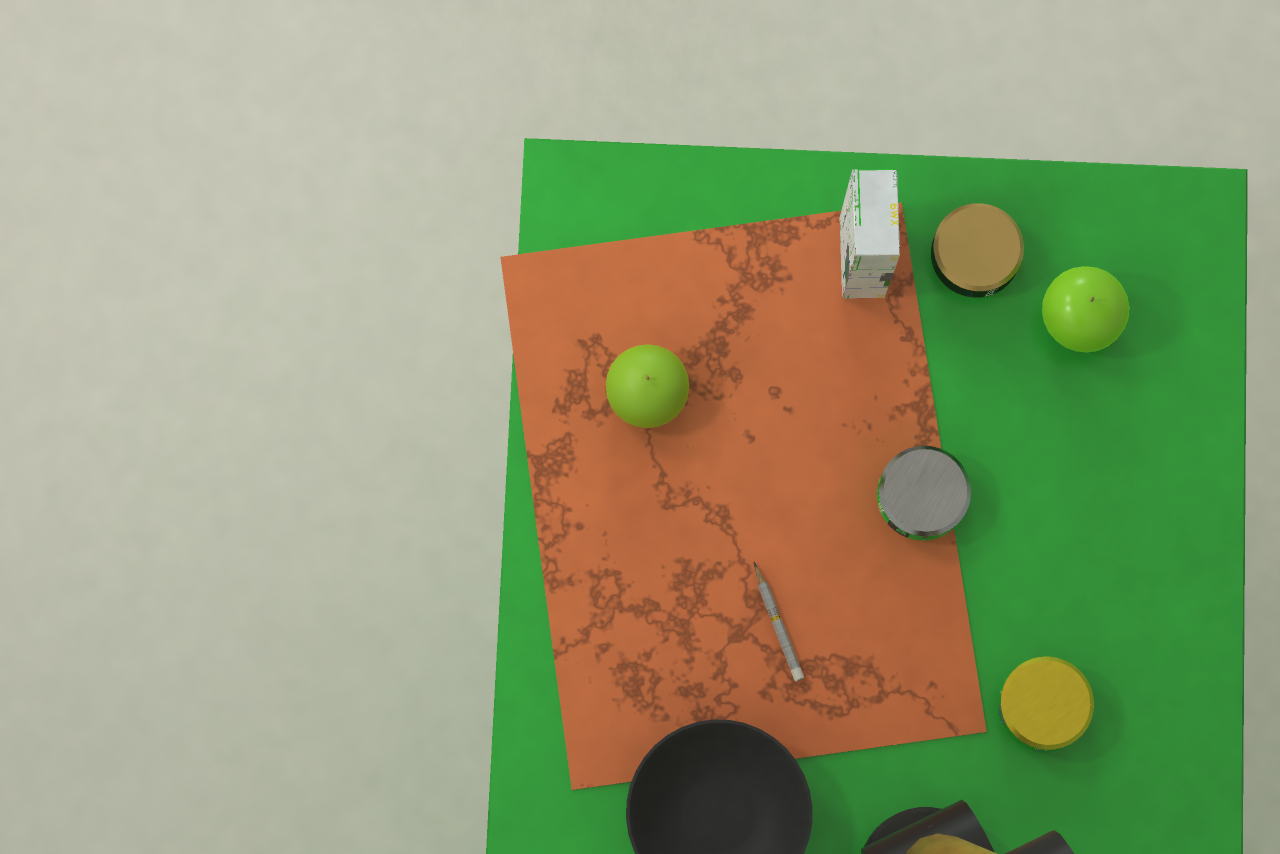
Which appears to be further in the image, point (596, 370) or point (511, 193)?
point (511, 193)

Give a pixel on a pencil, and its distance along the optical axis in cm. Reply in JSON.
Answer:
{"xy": [779, 626], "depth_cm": 267.7}

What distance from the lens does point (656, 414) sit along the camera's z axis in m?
2.66

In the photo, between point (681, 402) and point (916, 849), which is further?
point (681, 402)

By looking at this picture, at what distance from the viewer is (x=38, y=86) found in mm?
3606

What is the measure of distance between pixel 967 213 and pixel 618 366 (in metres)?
0.36

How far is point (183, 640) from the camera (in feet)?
11.42

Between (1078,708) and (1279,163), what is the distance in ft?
3.87

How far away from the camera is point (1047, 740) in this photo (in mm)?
2634

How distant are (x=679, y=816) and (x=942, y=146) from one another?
122.2cm

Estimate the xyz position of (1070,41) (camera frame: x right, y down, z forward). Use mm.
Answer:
(537, -481, 3615)

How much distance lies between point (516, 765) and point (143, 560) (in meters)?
0.98

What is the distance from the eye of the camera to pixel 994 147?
3591mm

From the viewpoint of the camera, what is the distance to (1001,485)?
2712mm

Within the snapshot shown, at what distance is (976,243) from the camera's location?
8.916ft

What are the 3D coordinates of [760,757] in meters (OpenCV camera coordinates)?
(0.110, 0.302, 2.645)

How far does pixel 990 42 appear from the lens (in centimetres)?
361.5

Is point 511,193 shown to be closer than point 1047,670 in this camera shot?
No
